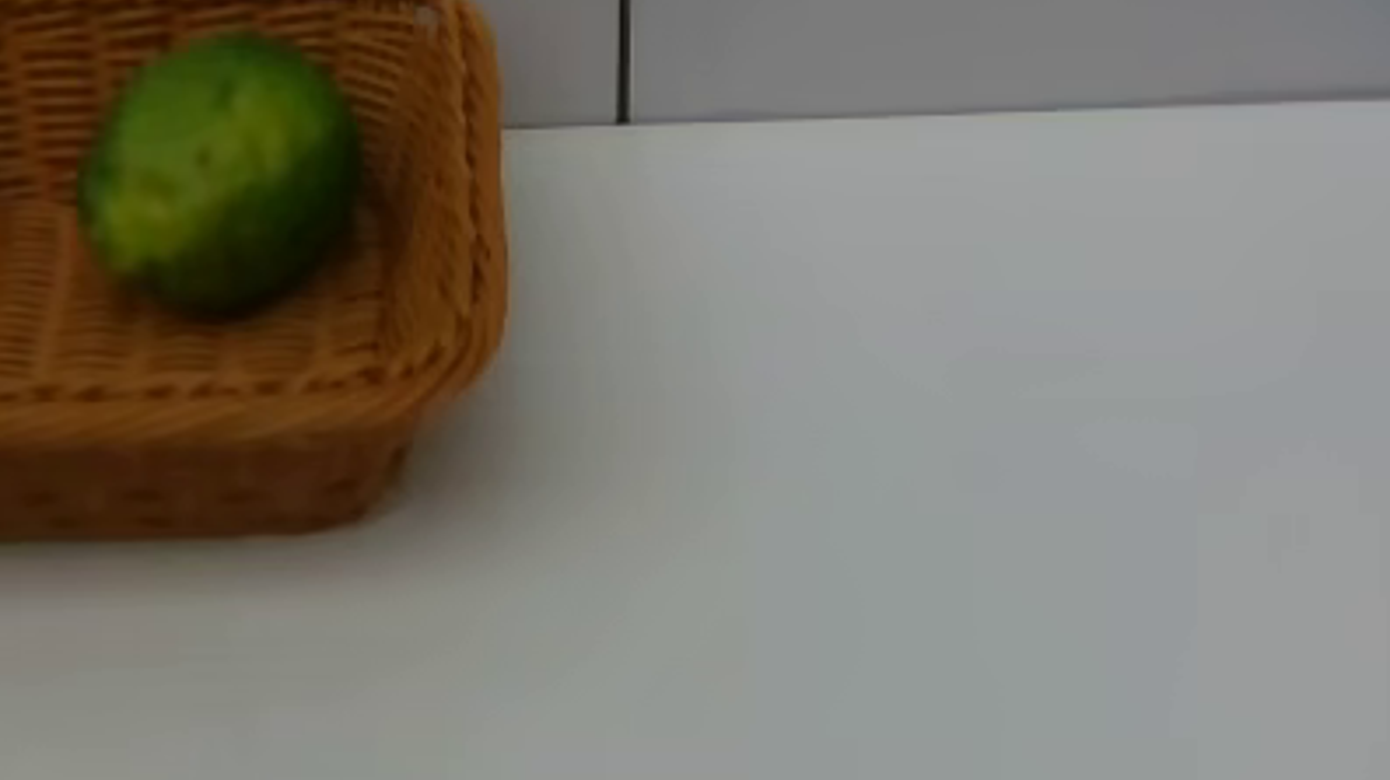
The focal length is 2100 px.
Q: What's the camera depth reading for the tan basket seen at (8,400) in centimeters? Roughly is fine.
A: 49cm
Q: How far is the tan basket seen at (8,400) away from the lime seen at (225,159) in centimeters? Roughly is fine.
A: 11cm
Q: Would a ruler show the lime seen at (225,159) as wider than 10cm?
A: nope
